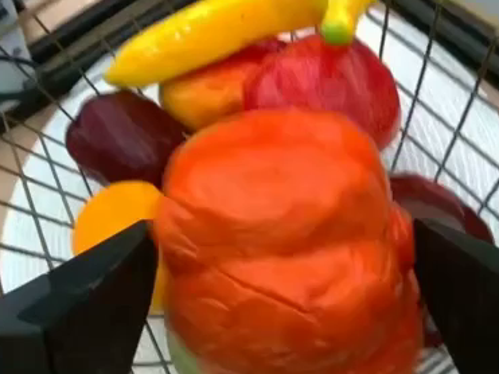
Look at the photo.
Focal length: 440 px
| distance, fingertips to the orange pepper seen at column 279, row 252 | 2.1 centimeters |
